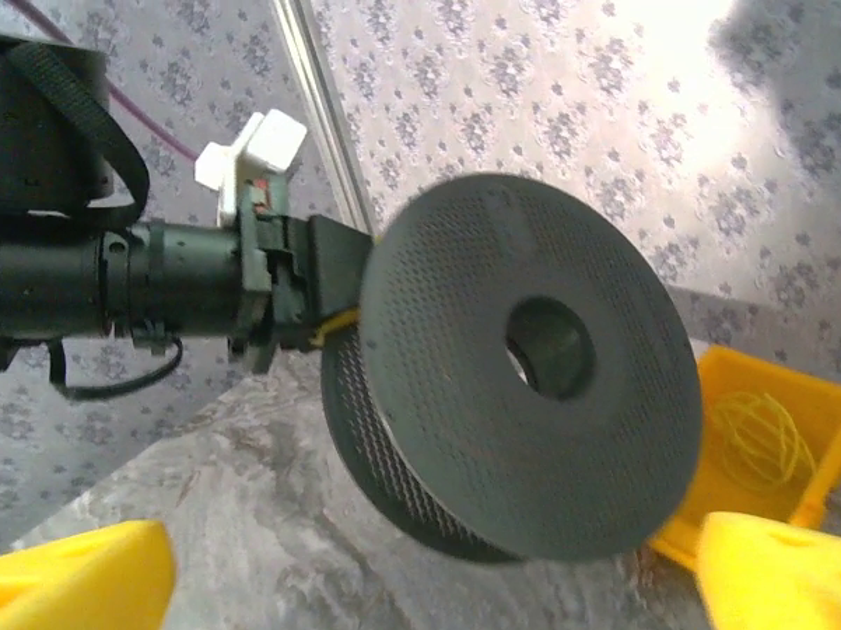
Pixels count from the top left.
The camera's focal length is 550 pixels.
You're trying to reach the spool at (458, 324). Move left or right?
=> right
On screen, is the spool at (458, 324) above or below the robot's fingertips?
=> Above
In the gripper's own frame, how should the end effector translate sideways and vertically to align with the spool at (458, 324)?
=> 12 millimeters right and 26 millimeters down
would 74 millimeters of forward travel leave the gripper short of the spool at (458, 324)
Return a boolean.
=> True
